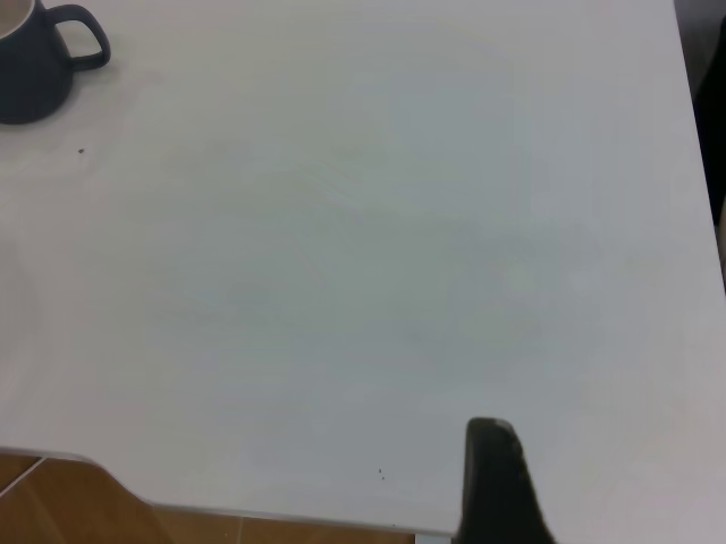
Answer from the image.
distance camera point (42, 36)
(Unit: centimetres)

In camera coordinates, point (42, 36) has a depth of 53.3 cm.

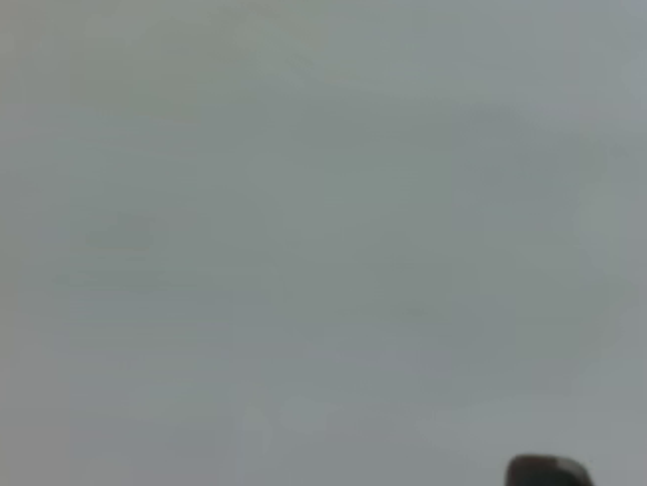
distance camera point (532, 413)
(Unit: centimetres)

In camera coordinates, point (532, 413) has a depth of 49.7 cm.

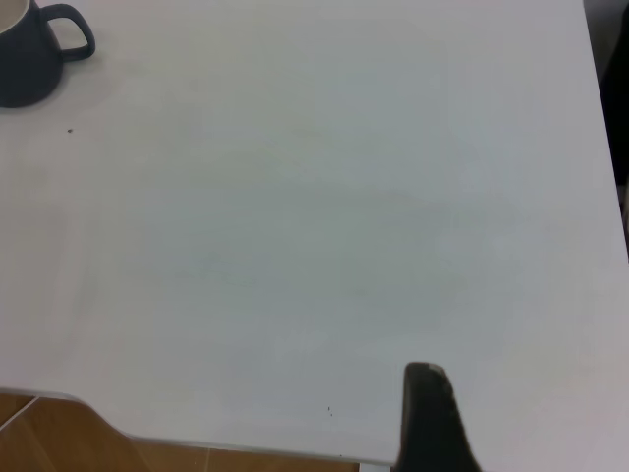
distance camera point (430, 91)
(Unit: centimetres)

In camera coordinates, point (430, 91) has a depth of 61.4 cm.

